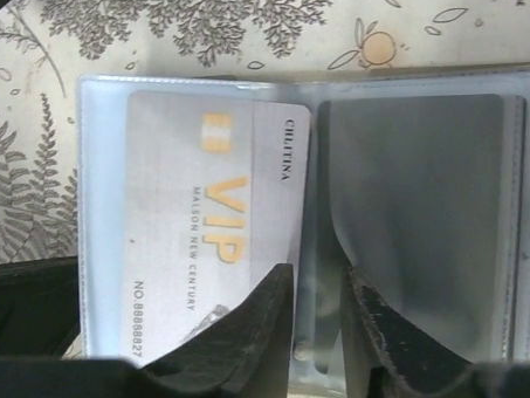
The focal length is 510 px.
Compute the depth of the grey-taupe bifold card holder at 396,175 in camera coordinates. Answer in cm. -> From the lens, the grey-taupe bifold card holder is about 14.3 centimetres away.
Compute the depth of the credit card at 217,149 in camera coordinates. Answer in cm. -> From the lens, the credit card at 217,149 is about 15.0 centimetres away.
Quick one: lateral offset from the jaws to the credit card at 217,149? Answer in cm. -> The left-right offset of the credit card at 217,149 with respect to the end effector is 3.0 centimetres left.
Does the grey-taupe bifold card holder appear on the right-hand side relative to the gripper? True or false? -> true
